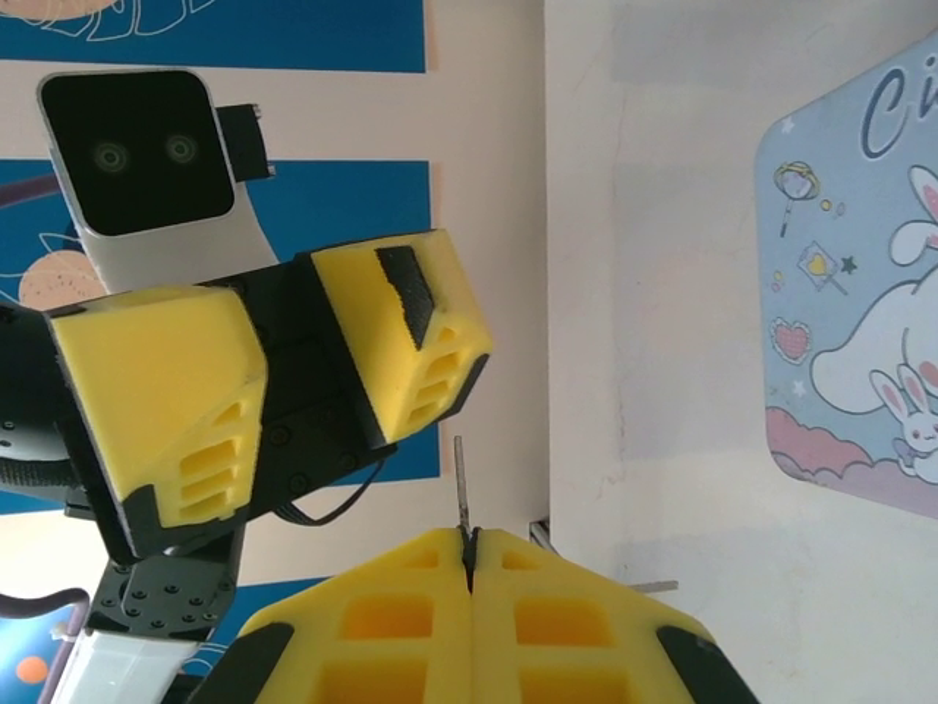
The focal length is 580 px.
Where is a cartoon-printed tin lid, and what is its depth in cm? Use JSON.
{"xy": [847, 165], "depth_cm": 17.5}
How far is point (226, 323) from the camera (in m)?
0.09
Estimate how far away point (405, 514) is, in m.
0.76
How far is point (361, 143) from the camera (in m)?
0.71
